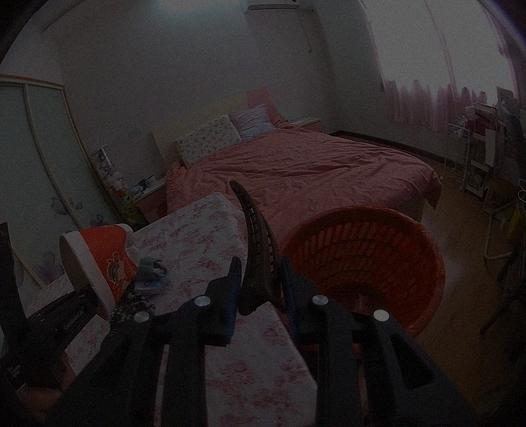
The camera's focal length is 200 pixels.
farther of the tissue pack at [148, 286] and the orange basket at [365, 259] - the orange basket
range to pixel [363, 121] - 2.41 m
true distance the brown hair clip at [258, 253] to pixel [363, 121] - 3.05 m
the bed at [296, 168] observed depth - 1.21 m
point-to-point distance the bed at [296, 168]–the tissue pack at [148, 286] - 1.08 m
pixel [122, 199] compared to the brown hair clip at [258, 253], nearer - the brown hair clip at [258, 253]
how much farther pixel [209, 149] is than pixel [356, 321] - 1.94 m
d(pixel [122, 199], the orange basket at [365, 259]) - 2.42 m
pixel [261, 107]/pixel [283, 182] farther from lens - pixel [261, 107]
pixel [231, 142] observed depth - 2.07 m
